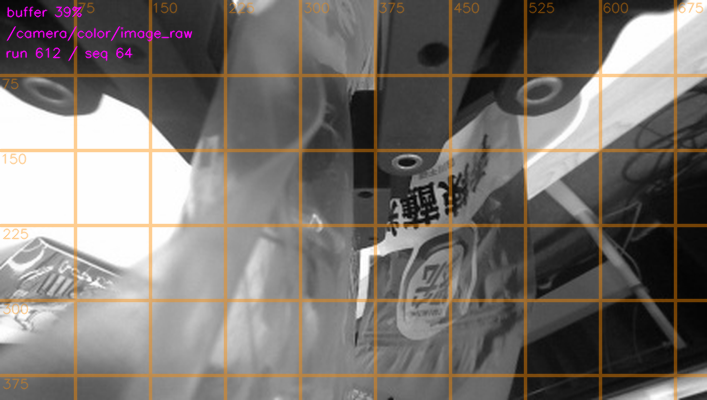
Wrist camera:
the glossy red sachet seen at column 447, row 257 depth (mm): 201
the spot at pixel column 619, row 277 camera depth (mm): 1326
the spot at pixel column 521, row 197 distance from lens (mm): 142
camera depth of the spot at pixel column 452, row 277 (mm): 184
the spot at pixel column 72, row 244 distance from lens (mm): 349
